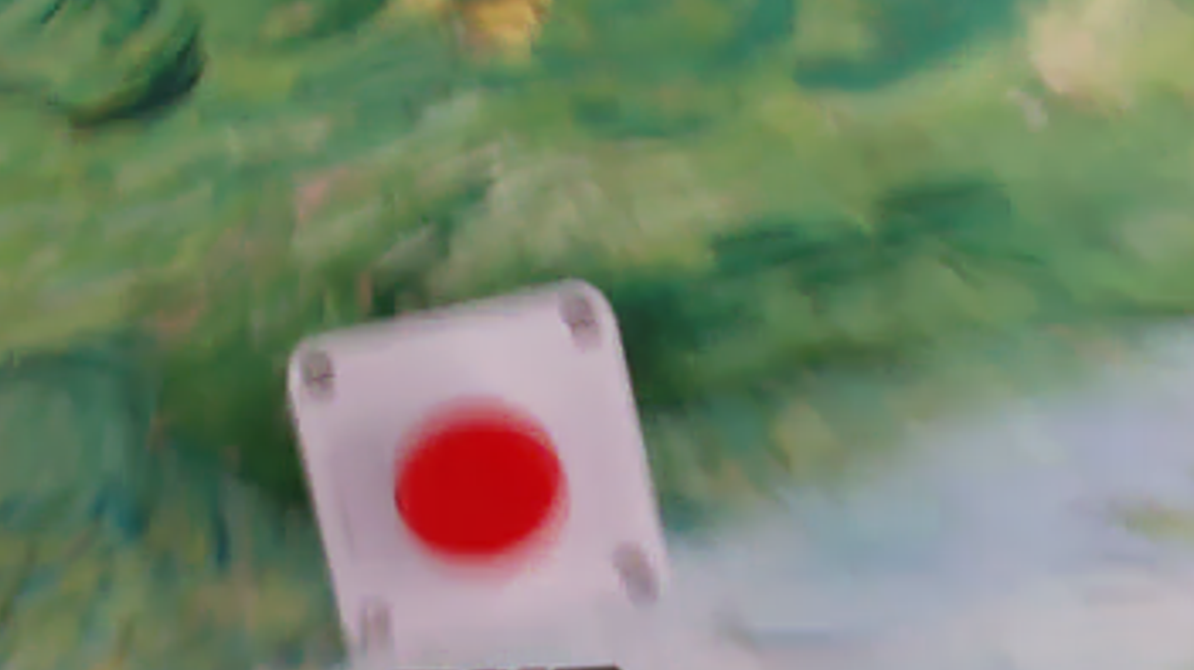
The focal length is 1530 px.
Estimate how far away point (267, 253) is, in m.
0.404
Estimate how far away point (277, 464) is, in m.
0.406
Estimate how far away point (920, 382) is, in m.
0.409
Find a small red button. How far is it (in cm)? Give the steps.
Location: (477, 471)
Endpoints: (399, 482), (562, 482)
Size in the image = 562 - 399 = 163 px
Actual size ≈ 3.4 cm
Distance = focal length * actual size / size in the image = 1530 * 3.4 / 163 = 31.9 cm
